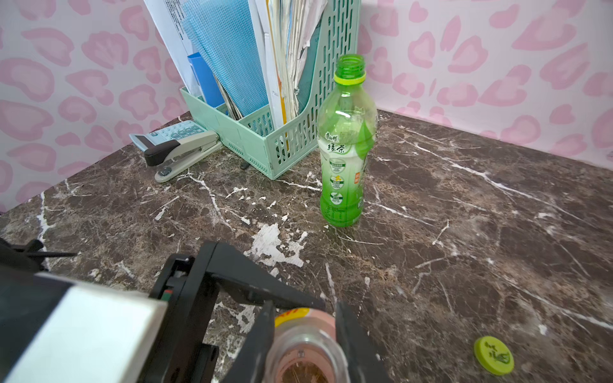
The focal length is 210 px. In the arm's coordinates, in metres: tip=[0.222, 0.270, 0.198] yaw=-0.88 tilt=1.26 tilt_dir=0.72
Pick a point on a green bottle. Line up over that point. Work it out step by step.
Green bottle: at (344, 148)
Spot straight below the gripper: (307, 322)
Offset right in the image ~ 0.039 m
Offset up in the image ~ 0.164 m
Image right, in the arm's axes = (cos(yaw), sin(yaw)) = (cos(-0.88), sin(-0.88)) = (0.637, -0.771)
Image up, in the arm's axes = (-sin(yaw), cos(yaw)) = (0.771, 0.637)
Move = offset right * image right + offset up * image up = 0.039 * (0.637, -0.771) + 0.164 * (0.771, 0.637) = (0.151, 0.074) m
Target = tip + move = (0.222, 0.270) + (0.151, 0.074) = (0.373, 0.344) m
Distance to move = sqrt(0.151**2 + 0.074**2) = 0.168 m
Lined up before the move (within 0.02 m)? 0.168 >= 0.02, so no
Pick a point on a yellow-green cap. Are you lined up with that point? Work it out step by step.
Yellow-green cap: at (493, 355)
Spot straight below the gripper: (307, 322)
Offset right in the image ~ 0.180 m
Offset up in the image ~ 0.015 m (measured parallel to the ground, though from here the point appears below the landing spot)
Image right, in the arm's axes = (cos(yaw), sin(yaw)) = (cos(-0.88), sin(-0.88)) = (0.637, -0.771)
Image up, in the arm's axes = (-sin(yaw), cos(yaw)) = (0.771, 0.637)
Move = offset right * image right + offset up * image up = 0.180 * (0.637, -0.771) + 0.015 * (0.771, 0.637) = (0.126, -0.129) m
Target = tip + move = (0.222, 0.270) + (0.126, -0.129) = (0.348, 0.141) m
Distance to move = sqrt(0.126**2 + (-0.129)**2) = 0.180 m
Lined up (within 0.02 m)? 0.180 >= 0.02, so no
